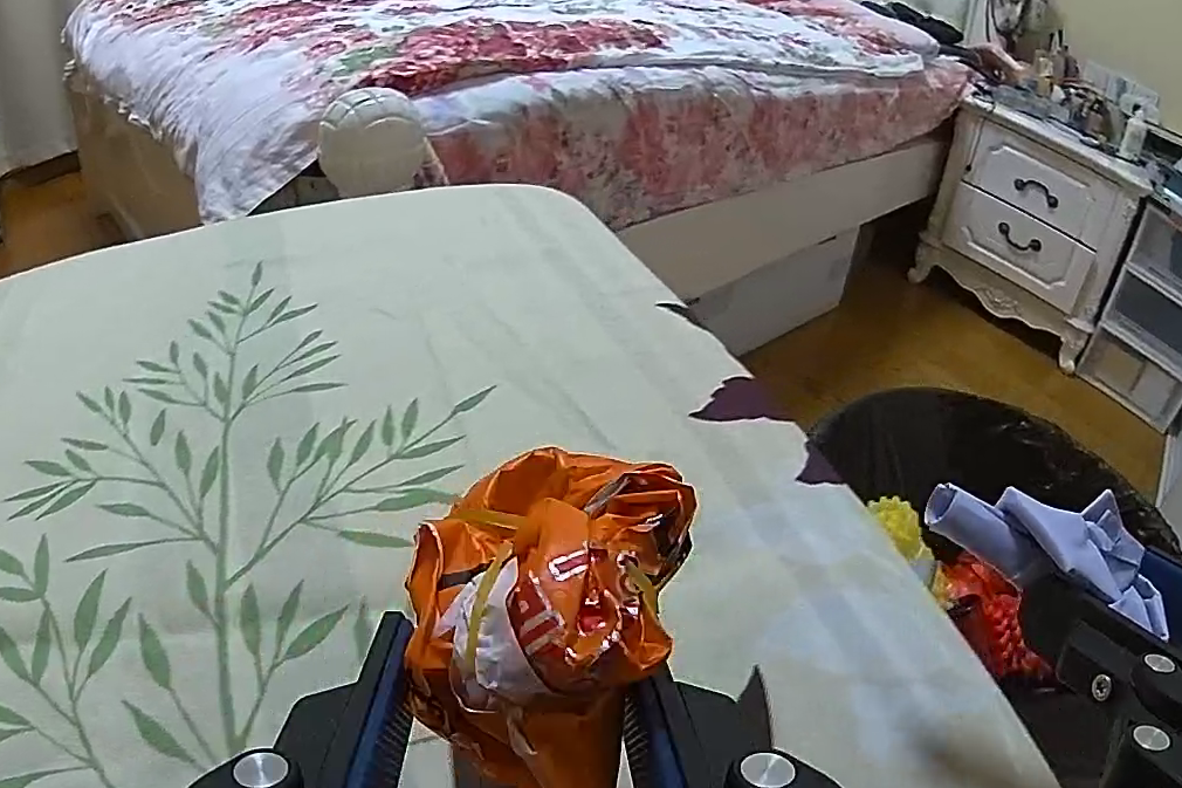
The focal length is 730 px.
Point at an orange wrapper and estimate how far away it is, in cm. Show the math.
Location: (531, 587)
Edge pixels: (415, 629), (649, 674)
Size in the image = √((649 - 415)² + (674 - 629)²) = 238 px
True size ≈ 3.1 cm
Depth = focal length × true size / size in the image = 730 × 3.1 / 238 = 9.5 cm
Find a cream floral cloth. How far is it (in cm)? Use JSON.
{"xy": [45, 533], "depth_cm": 19.3}
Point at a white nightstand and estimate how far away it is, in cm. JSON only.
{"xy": [1032, 217], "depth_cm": 136.0}
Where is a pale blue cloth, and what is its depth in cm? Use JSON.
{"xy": [1026, 539], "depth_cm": 13.2}
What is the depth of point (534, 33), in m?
0.748
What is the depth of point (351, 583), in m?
0.189
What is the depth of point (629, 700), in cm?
9.2
